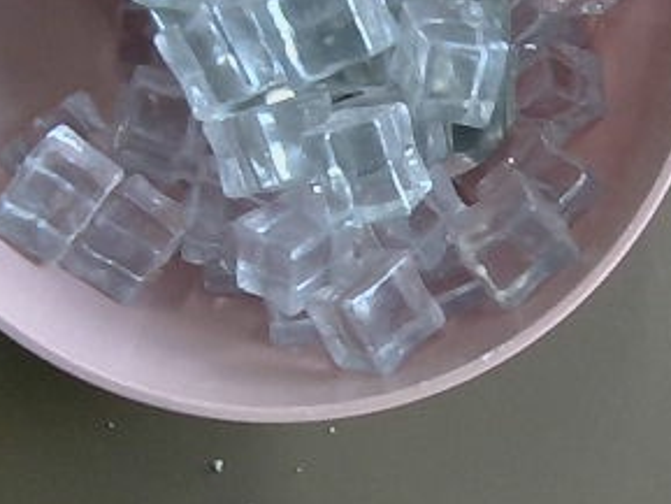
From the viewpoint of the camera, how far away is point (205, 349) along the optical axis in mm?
282

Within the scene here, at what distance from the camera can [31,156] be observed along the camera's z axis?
0.282 meters

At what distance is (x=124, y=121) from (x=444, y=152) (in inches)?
3.46

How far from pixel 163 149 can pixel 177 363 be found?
58 mm

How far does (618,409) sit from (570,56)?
11.4 centimetres

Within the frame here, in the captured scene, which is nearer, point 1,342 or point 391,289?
point 391,289

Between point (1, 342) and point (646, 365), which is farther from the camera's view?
point (1, 342)

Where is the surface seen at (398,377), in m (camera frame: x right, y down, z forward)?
(0.015, 0.030, 0.252)

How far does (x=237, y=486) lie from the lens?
343 mm

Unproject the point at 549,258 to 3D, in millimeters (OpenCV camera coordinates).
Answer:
(51, 2, 256)

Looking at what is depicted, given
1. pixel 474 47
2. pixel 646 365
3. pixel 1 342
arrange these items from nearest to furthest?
1. pixel 474 47
2. pixel 646 365
3. pixel 1 342

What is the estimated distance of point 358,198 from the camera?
25.4 centimetres

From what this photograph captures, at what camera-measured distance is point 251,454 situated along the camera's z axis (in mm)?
343

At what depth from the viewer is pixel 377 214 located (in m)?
0.254

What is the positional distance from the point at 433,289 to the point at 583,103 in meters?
0.070

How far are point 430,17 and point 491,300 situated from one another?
6.9 centimetres

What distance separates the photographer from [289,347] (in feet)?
0.932

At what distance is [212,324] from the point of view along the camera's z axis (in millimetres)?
295

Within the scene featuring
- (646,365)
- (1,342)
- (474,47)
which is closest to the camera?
(474,47)

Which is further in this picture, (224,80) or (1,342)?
(1,342)

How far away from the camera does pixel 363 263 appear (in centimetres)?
26.1

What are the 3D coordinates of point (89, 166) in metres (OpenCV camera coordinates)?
(-0.061, -0.021, 0.282)

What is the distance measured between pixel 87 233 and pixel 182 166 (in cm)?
3.0
